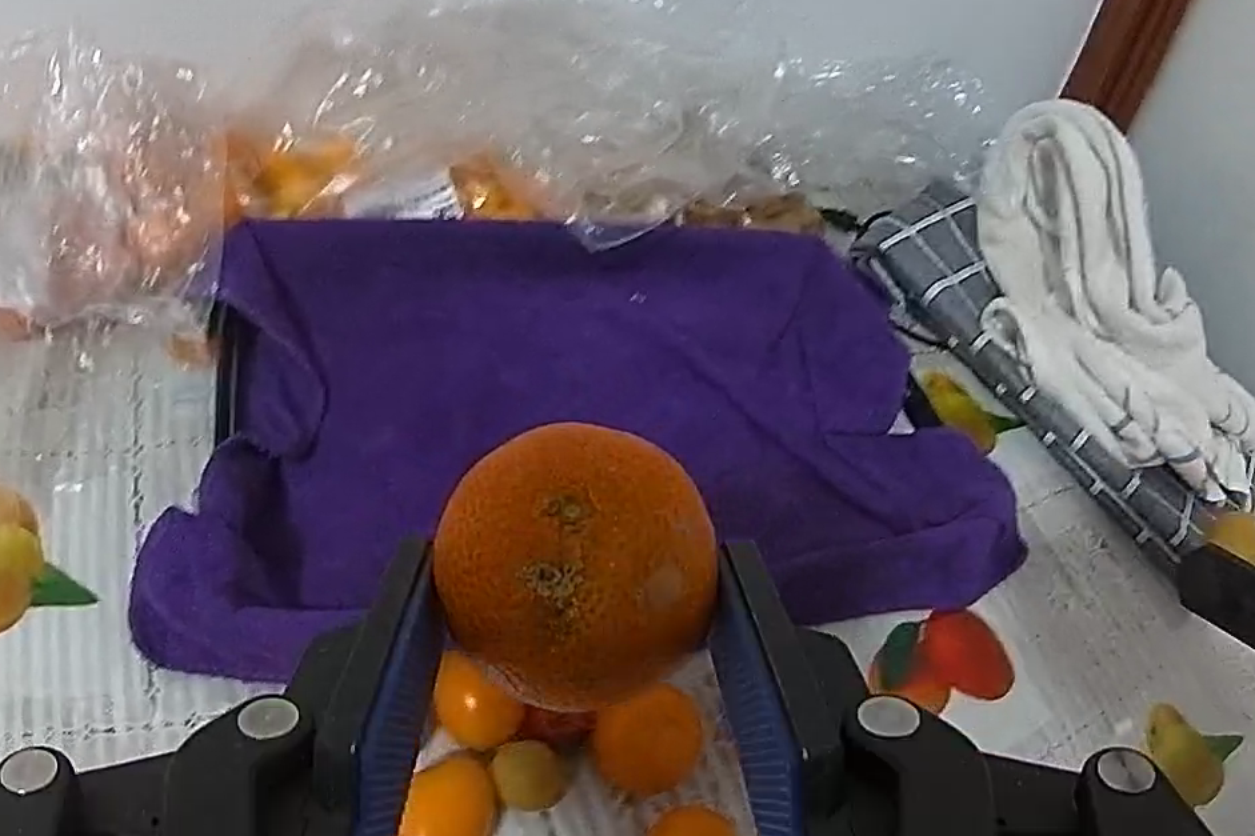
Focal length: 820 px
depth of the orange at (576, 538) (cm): 10.3
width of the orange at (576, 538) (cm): 3.8
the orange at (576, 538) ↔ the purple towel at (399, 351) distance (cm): 28.1
